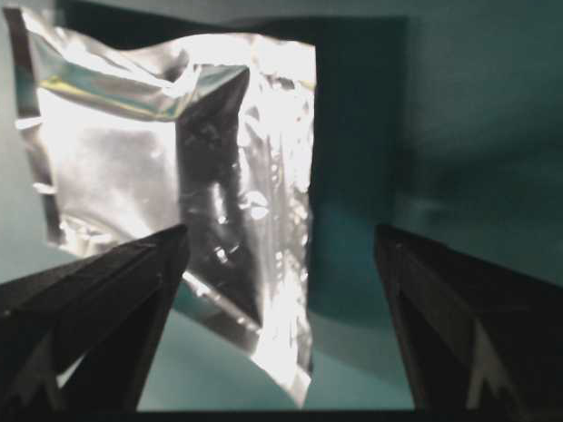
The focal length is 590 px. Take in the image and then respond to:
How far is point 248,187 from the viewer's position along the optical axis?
0.208 m

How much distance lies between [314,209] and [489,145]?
66 mm

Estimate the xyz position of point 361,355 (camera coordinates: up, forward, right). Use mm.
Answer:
(-52, 211, 29)

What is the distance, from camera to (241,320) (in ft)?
0.799

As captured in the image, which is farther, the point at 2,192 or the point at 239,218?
the point at 2,192

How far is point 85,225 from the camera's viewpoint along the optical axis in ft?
0.934

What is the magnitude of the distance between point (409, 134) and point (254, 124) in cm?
5.2

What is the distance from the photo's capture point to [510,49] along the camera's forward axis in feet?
0.462

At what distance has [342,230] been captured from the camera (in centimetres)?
19.6

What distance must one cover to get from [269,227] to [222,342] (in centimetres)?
8.2

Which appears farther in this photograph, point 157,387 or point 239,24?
point 157,387

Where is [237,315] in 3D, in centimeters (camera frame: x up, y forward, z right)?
(-4.3, 24.3, -1.8)

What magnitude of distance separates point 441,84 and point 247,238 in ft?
0.310

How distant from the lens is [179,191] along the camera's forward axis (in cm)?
23.1

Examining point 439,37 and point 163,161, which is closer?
point 439,37

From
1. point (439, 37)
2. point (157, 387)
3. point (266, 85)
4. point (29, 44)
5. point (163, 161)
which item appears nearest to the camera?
point (439, 37)

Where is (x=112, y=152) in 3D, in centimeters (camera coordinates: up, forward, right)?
(2.5, 24.7, -7.1)

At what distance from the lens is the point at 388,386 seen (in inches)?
8.17

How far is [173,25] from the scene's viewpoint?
215mm

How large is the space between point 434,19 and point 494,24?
0.016m

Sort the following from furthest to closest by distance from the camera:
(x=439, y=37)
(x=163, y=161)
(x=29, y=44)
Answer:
(x=29, y=44) > (x=163, y=161) > (x=439, y=37)

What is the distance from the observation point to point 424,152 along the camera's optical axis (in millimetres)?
166

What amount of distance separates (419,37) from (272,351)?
0.447 feet
